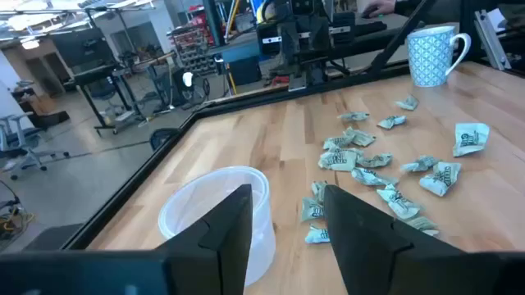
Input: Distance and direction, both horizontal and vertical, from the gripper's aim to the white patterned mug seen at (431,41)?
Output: right 25.3 centimeters / up 7.5 centimeters
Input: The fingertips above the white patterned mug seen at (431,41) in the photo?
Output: no
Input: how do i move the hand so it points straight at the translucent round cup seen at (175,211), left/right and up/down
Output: left 8.9 centimeters / down 7.6 centimeters
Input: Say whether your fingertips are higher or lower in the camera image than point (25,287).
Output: higher
